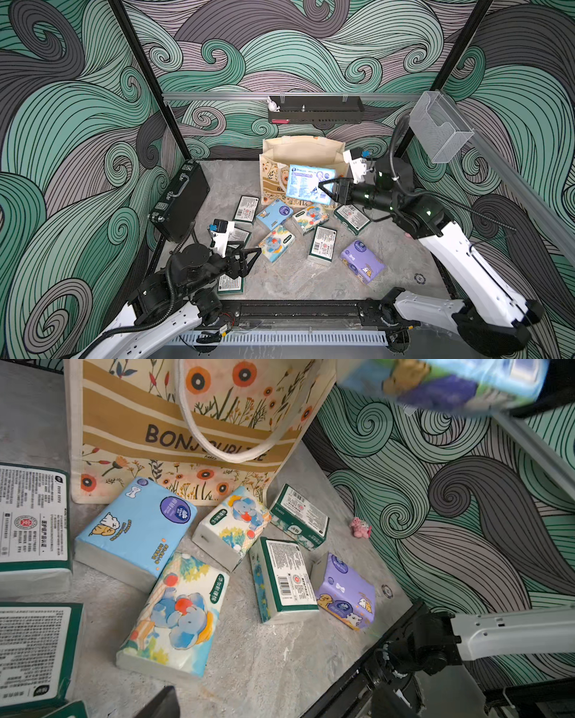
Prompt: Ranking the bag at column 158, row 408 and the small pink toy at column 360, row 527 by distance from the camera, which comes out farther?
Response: The small pink toy.

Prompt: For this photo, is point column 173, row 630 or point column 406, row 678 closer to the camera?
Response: Point column 173, row 630.

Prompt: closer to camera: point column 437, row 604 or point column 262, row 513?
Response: Point column 262, row 513.

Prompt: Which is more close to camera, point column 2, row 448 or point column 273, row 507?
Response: Point column 2, row 448.

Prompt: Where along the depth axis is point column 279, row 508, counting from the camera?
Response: 535 millimetres.

